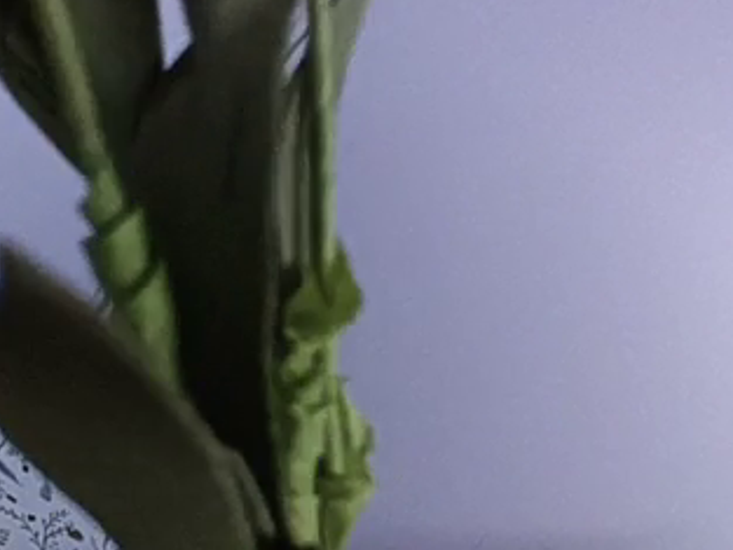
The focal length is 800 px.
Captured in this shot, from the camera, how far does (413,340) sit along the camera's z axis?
2.326ft

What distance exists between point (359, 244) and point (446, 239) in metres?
0.081

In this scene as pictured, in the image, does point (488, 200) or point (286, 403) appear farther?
point (488, 200)

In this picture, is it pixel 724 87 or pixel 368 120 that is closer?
pixel 724 87

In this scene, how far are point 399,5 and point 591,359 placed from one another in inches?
15.01

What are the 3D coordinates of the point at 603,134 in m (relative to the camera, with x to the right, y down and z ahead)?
(0.209, -0.123, 0.678)

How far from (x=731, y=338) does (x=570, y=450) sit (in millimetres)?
168

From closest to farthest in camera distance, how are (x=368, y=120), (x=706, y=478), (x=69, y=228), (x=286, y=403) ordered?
(x=286, y=403), (x=706, y=478), (x=69, y=228), (x=368, y=120)

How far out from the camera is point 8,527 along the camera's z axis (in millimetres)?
561

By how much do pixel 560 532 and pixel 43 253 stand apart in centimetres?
51.4

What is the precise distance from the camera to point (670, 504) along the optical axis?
2.058 feet

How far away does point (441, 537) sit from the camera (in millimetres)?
680

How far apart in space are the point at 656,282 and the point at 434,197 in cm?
21.2

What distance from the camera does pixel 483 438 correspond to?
2.227ft

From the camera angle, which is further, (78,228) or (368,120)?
(368,120)

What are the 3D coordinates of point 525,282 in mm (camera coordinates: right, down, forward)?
(138, 6, 685)

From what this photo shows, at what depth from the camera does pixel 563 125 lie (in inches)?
27.16

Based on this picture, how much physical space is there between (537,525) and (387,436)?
155 mm

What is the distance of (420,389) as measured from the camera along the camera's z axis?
0.702 m

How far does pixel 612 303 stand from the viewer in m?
0.661

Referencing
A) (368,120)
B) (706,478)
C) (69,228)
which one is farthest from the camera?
(368,120)

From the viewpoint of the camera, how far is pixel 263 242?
2.58 inches

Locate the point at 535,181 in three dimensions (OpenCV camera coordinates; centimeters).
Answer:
(14.9, -8.2, 69.3)
